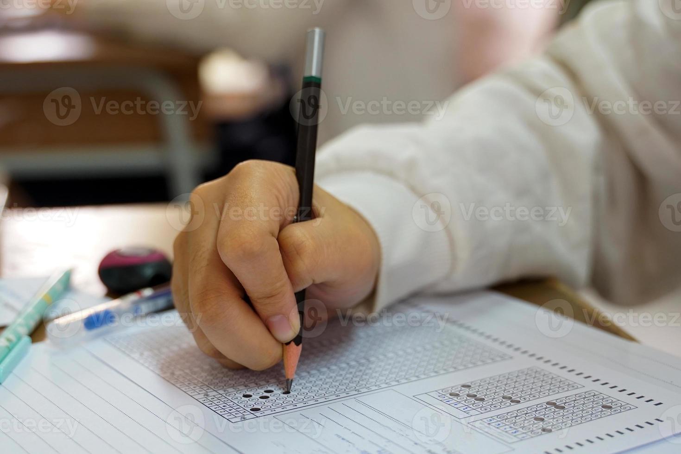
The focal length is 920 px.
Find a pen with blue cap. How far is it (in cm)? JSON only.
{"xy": [108, 316], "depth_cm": 40.9}
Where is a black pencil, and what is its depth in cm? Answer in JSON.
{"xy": [305, 170], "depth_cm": 37.0}
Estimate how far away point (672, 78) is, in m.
0.501
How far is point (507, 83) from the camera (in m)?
0.526
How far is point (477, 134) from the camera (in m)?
0.482
